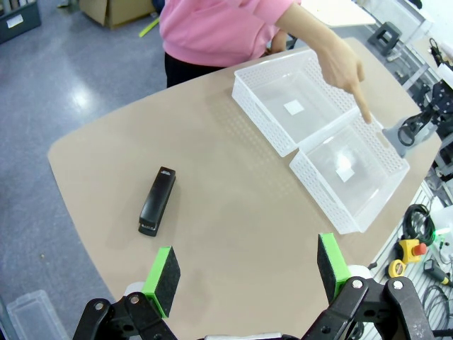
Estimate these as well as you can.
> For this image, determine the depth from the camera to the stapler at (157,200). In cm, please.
Roughly 40.2 centimetres
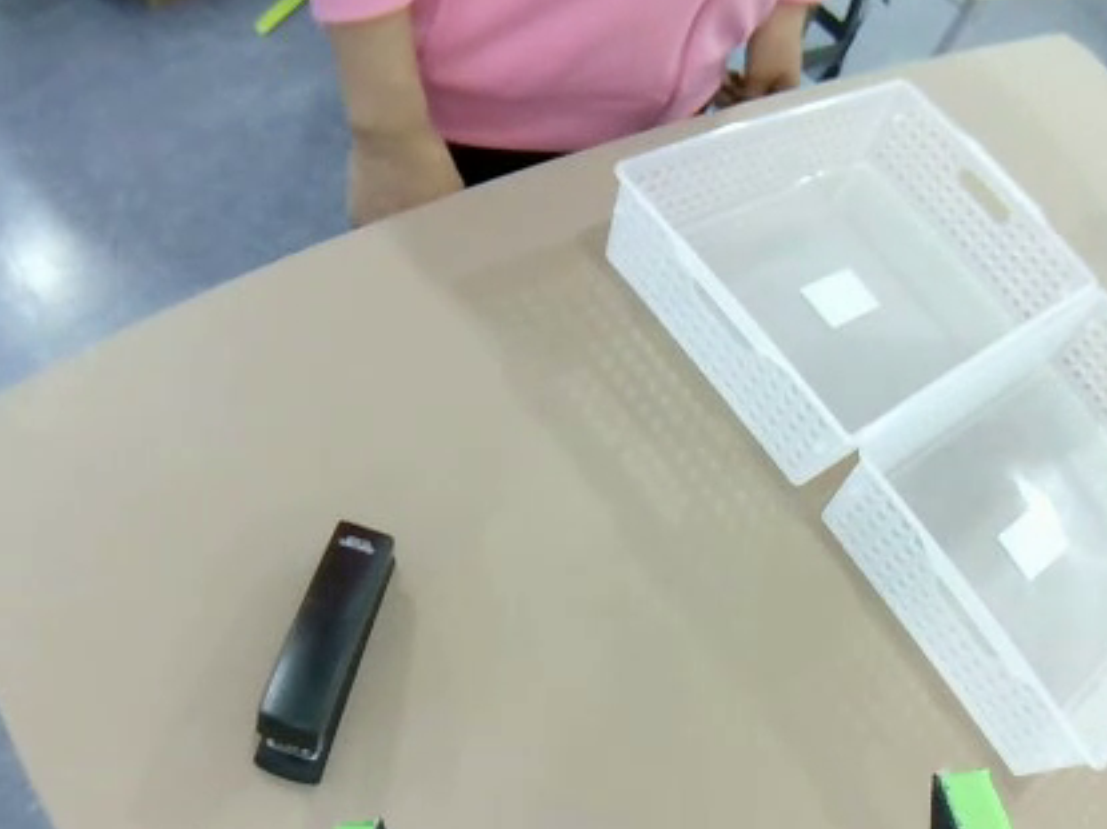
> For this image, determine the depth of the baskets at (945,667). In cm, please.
Roughly 52.0 centimetres
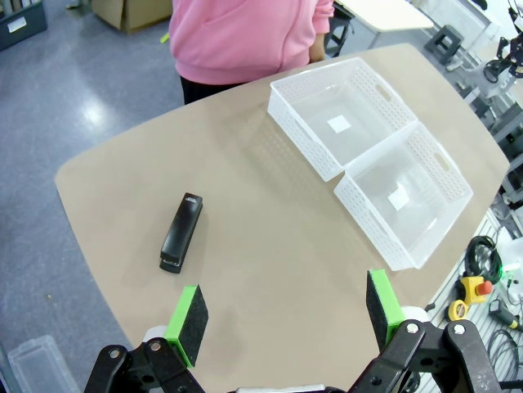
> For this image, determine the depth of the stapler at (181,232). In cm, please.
Roughly 40.2 centimetres
